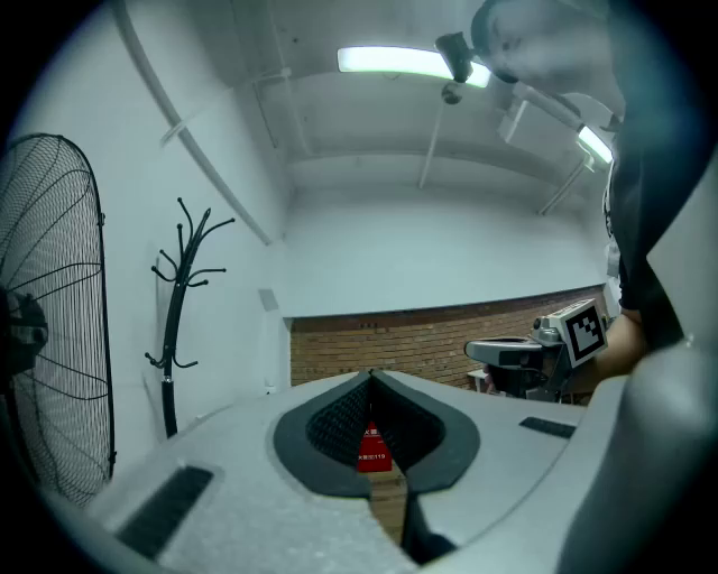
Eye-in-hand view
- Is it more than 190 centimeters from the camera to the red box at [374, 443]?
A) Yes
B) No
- B)
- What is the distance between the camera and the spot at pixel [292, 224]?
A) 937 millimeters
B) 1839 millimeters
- B)
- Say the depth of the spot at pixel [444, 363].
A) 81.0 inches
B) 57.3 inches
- B)
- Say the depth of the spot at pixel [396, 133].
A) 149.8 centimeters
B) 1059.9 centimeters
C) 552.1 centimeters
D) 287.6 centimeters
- A)
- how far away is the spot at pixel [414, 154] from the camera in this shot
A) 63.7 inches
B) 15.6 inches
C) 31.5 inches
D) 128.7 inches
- A)
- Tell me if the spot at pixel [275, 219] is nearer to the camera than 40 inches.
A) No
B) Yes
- A)
